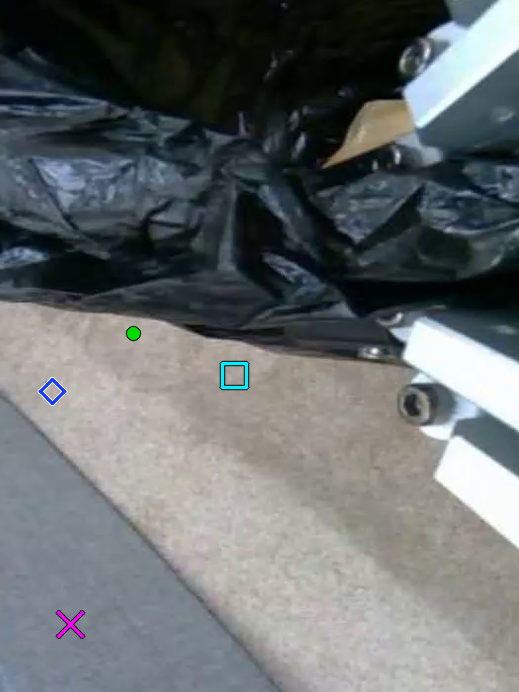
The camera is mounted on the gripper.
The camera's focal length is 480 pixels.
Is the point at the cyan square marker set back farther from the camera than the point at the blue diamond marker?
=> No
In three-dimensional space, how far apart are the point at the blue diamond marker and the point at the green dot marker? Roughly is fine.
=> Somewhere around 134 millimeters.
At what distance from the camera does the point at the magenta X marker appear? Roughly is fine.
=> Its depth is about 428 millimeters.
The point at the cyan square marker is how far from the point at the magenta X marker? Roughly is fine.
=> Somewhere around 246 millimeters.
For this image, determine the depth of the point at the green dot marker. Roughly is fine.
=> It's 595 millimeters away.
